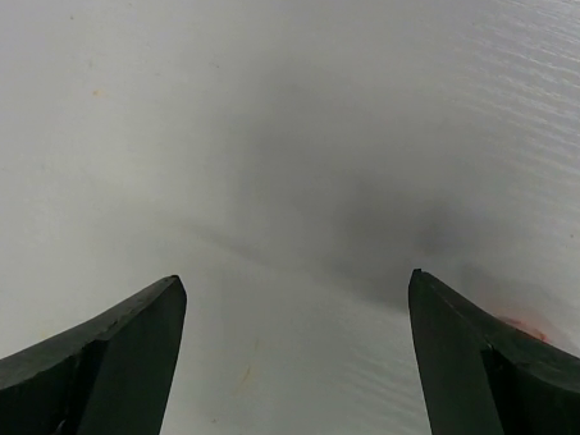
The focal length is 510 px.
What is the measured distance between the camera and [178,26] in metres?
0.169

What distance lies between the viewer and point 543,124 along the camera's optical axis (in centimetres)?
13.3

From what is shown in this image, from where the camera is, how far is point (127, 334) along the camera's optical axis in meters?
0.105

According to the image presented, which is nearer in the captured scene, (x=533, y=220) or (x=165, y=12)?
(x=533, y=220)

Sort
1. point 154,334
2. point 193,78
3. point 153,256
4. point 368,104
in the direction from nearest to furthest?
point 154,334
point 368,104
point 193,78
point 153,256

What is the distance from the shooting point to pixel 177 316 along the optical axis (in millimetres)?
142

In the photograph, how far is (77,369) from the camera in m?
0.085

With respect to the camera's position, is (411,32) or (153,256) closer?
(411,32)

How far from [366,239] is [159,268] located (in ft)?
0.280

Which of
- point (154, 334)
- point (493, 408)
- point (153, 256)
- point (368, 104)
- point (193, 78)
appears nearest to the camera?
point (493, 408)

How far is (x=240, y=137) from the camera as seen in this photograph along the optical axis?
0.171 m

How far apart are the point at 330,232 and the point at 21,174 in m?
0.137

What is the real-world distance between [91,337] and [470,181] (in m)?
0.107

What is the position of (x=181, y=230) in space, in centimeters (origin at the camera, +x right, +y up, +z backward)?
(-4.0, -0.5, -19.1)

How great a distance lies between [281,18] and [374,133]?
0.148 feet

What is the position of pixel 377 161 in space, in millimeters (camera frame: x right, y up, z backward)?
(27, 17, -154)

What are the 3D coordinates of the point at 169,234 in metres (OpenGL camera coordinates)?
(-0.045, -0.007, -0.193)

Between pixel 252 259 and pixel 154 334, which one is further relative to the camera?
pixel 252 259

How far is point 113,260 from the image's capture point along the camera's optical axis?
20.9 centimetres

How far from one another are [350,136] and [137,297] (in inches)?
3.05

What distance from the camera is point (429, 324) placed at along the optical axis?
12.3cm

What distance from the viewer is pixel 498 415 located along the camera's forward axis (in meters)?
0.076

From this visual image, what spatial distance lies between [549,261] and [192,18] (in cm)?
13.4
